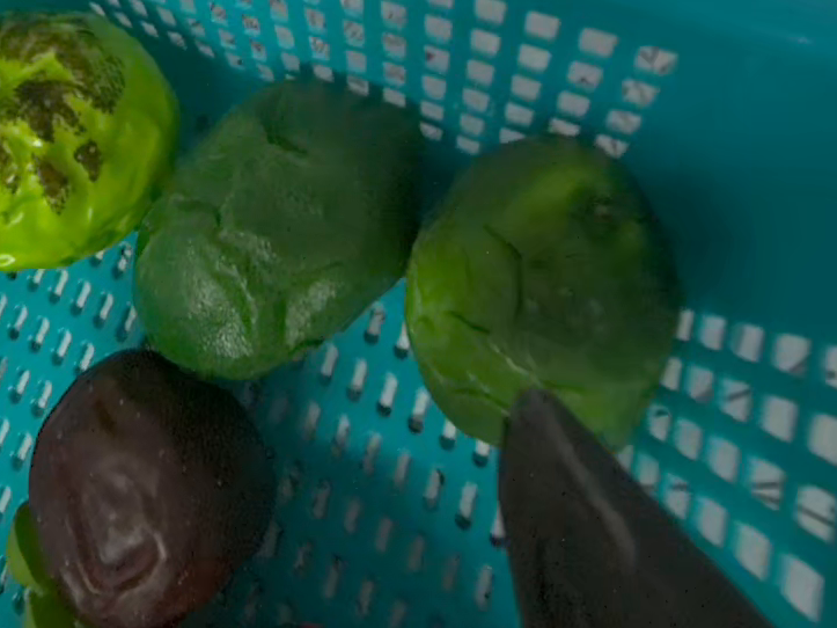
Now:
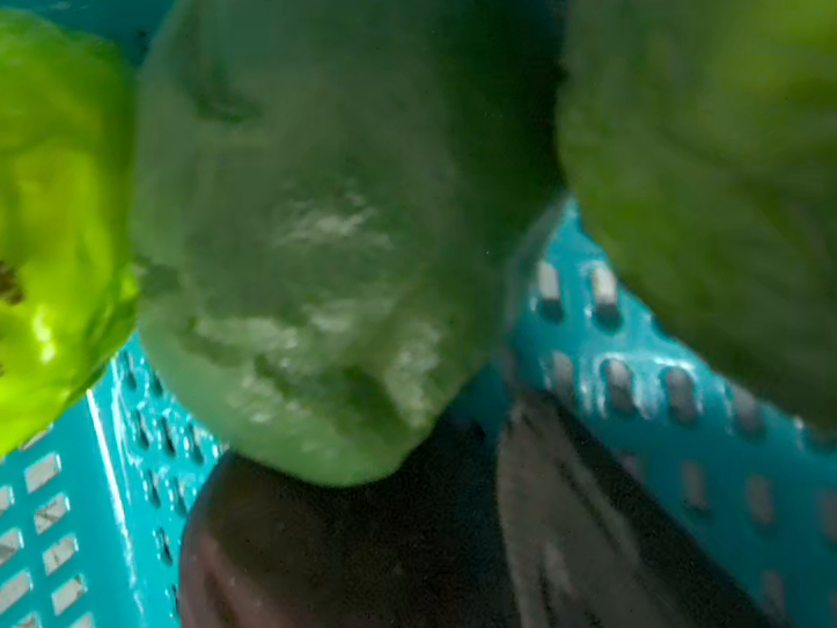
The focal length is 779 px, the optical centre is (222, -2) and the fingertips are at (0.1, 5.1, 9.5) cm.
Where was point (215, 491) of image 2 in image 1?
[119, 360]
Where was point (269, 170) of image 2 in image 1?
[300, 178]
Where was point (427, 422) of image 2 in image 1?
[292, 344]
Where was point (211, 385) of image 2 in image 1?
[198, 271]
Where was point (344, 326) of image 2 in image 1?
[296, 265]
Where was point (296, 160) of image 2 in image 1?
[315, 180]
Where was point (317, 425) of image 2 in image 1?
[247, 315]
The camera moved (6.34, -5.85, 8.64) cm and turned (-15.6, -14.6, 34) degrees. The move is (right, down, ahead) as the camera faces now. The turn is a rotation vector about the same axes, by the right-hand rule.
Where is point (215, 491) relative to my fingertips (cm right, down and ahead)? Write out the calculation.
Same point in image 1: (119, 360)
Lens distortion: small
With the camera's turn undone = (119, 360) rotated by (15.6, 14.6, -34) degrees = (458, 82)
Disparity in y = 82 − 491 = -409 px
Pixels from centre = 82 − (-2) = 84 px
Depth = (focal length × move down − pixels from centre × move ahead) / disparity = (779 × (-5.85) − 84 × 8.64) / (-409) = (-4557.15 − 725.76) / (-409) = -5282.91 / (-409) = 12.9 cm
Right of the camera ≈ -0.1 cm
Down from the camera ≈ 7.6 cm
Offset = (right, down, depth) − fingertips = (-0.1, 7.6, 12.9) − (0.1, 5.1, 9.5) = (-0.2, 2.5, 3.4) cm
Between the fingers? no
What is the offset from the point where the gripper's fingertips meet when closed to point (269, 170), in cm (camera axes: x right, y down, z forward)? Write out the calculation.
Same point in image 1: (300, 178)
Lens distortion: small
With the camera's turn undone = (300, 178) rotated by (15.6, 14.6, -34) degrees = (528, -159)
Disparity in y = -159 − 170 = -329 px
Pixels from centre = -159 − (-2) = -157 px
Depth = (focal length × move down − pixels from centre × move ahead) / disparity = (779 × (-5.85) − (-157) × 8.64) / (-329) = (-4557.15 − (-1356.48)) / (-329) = -3200.67 / (-329) = 9.7 cm
Right of the camera = (x − centre x) × depth / focal length = (269 − 222) × 9.7 / 779 = 0.6 cm
Down from the camera = (y − centre y) × depth / focal length = (170 − (-2)) × 9.7 / 779 = 2.1 cm
Offset = (right, down, depth) − fingertips = (0.6, 2.1, 9.7) − (0.1, 5.1, 9.5) = (0.5, -3.0, 0.2) cm
Between the fingers? no
